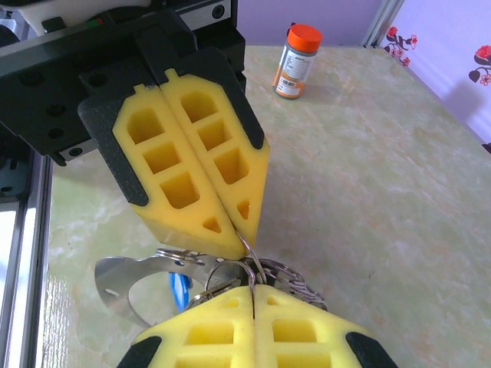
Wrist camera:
- Not the length, the width: how wide is the orange-capped vial? (Unit: m) Number only.
= 0.050
